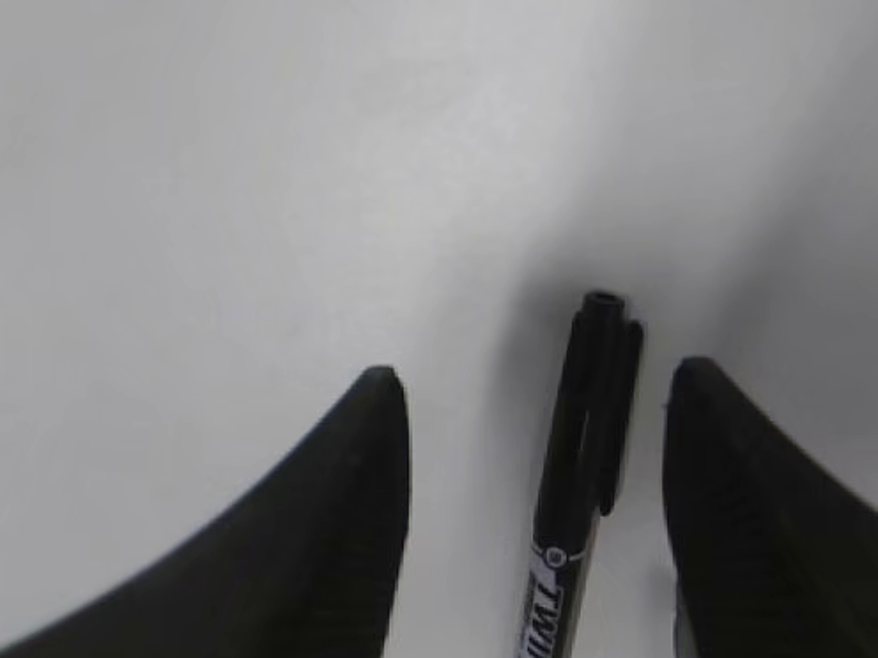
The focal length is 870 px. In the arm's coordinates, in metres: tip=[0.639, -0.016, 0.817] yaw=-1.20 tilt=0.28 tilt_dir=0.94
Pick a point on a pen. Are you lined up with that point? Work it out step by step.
Pen: pixel (579, 474)
Where the gripper would land: (563, 353)
Gap right in the picture ≈ 0.003 m
Gap up in the picture ≈ -0.023 m
Picture right, in the arm's axes = (cos(yaw), sin(yaw)) = (cos(-1.20), sin(-1.20)) = (0.362, -0.932)
Picture up, in the arm's axes = (-sin(yaw), cos(yaw)) = (0.932, 0.362)
Move = gap right × picture right + gap up × picture up = 0.003 × (0.362, -0.932) + (-0.023) × (0.932, 0.362) = (-0.020, -0.011) m
Goal = tip + move = (0.639, -0.016) + (-0.020, -0.011) = (0.619, -0.027) m
Length of the move = √((-0.020)² + (-0.011)²) = 0.023 m
Lined up (within 0.02 m)? 0.023 ≥ 0.02, so no
